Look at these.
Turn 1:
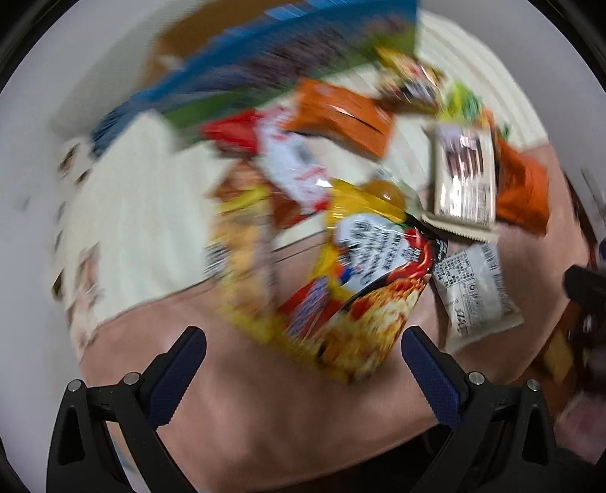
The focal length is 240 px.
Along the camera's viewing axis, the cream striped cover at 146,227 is 238mm out.
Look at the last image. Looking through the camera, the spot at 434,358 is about 76mm away.
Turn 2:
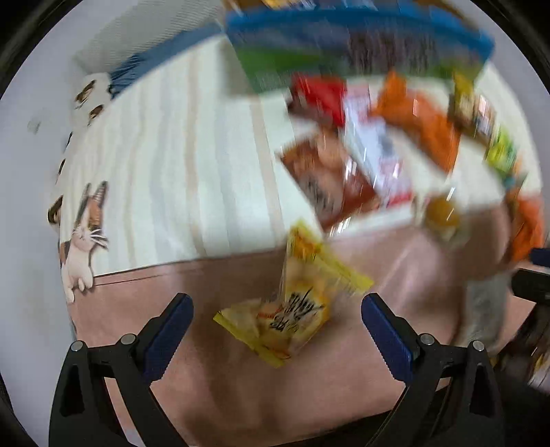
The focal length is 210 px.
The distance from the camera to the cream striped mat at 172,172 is 188mm.
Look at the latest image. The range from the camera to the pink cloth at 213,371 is 161mm.
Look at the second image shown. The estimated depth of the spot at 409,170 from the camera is 163mm.
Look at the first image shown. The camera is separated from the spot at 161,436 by 175mm.
